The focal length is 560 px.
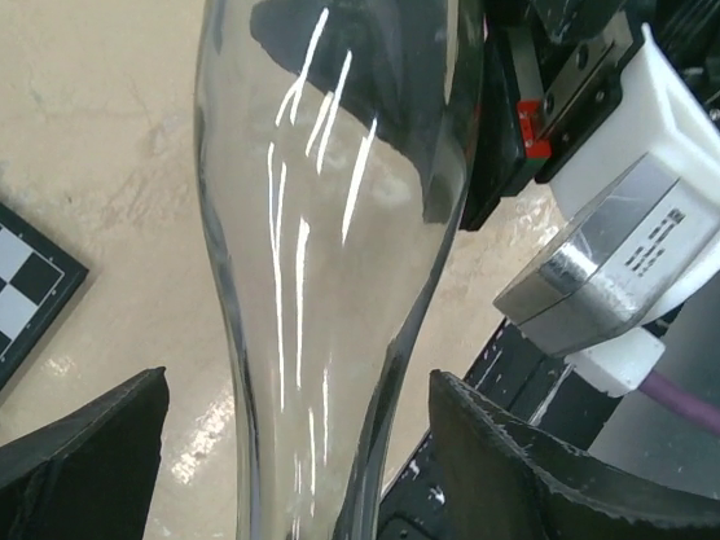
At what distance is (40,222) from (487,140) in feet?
1.48

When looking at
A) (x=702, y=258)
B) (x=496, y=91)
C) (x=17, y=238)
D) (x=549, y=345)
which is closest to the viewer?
(x=702, y=258)

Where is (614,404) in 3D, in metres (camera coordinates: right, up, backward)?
(0.207, -0.110, -0.461)

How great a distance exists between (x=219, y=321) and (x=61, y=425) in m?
0.39

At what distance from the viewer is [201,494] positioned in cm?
45.8

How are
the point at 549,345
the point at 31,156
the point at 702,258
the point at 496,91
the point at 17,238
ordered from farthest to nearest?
1. the point at 31,156
2. the point at 17,238
3. the point at 496,91
4. the point at 549,345
5. the point at 702,258

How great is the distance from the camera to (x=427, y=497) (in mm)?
453

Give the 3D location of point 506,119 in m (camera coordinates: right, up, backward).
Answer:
(0.045, 0.046, -0.174)

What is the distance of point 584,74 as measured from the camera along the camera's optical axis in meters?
0.15

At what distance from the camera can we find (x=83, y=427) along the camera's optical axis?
0.09 meters

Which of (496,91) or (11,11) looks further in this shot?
(11,11)

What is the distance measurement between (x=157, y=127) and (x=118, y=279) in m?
0.14

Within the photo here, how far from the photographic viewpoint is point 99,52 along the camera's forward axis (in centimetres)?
51.6

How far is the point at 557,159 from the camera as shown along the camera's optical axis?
0.550 ft

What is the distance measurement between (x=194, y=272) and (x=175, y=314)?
0.132 feet

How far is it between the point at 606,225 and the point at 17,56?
1.902 feet

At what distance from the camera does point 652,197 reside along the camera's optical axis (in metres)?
0.12

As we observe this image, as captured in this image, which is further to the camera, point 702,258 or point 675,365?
point 675,365

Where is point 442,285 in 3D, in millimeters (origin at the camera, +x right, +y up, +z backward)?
(70, -14, -485)

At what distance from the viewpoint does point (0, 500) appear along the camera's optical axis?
0.213ft

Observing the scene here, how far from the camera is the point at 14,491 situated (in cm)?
6.9

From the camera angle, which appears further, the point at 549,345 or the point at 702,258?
the point at 549,345

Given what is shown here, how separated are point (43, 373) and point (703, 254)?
50.5cm
